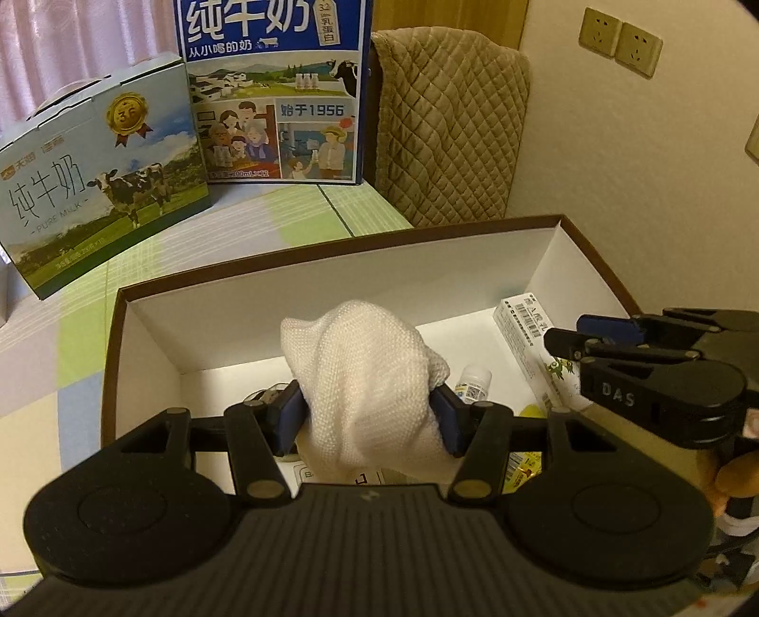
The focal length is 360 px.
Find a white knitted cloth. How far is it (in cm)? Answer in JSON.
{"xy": [365, 371], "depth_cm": 12.9}
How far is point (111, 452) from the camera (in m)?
0.059
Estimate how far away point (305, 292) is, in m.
0.238
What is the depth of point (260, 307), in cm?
23.5
